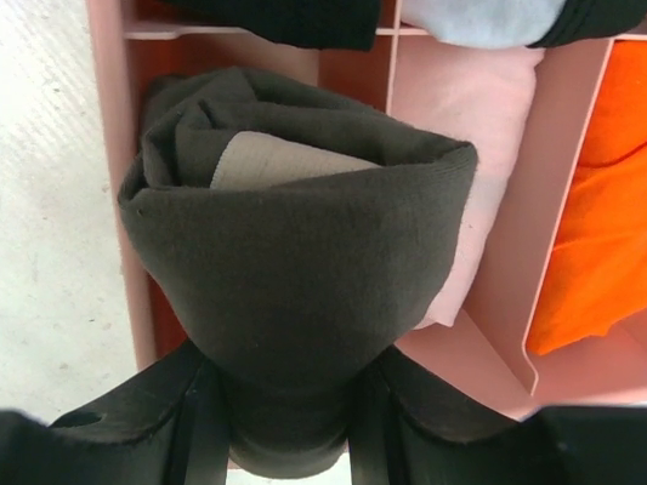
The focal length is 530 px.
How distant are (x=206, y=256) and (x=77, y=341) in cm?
16.4

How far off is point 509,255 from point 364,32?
0.099 m

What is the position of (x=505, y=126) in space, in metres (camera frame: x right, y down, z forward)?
(0.053, -0.034, 0.157)

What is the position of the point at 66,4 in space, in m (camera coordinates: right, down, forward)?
(-0.080, -0.074, 0.159)

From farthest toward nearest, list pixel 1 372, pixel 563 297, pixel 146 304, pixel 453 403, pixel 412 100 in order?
pixel 1 372
pixel 563 297
pixel 412 100
pixel 146 304
pixel 453 403

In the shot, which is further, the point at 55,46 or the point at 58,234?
the point at 58,234

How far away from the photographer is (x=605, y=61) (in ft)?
0.450

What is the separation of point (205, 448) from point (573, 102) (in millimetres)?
128

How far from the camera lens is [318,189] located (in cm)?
7.8

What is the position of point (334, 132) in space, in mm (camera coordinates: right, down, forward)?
(2, -19, 91)

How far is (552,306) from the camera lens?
172mm

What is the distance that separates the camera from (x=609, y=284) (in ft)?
0.558

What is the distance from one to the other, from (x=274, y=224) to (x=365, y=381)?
4.2 centimetres

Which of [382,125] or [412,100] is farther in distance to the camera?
[412,100]

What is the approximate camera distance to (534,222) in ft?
0.543

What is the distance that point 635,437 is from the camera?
1.81 inches

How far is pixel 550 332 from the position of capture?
17.6 cm

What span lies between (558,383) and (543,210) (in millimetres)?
63

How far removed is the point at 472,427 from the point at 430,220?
3.1cm

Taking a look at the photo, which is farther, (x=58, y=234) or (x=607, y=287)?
(x=58, y=234)

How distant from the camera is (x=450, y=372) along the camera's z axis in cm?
9.8

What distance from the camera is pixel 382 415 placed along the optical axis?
0.090m

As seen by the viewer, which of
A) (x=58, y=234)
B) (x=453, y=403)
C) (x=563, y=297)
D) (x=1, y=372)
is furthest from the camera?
(x=1, y=372)
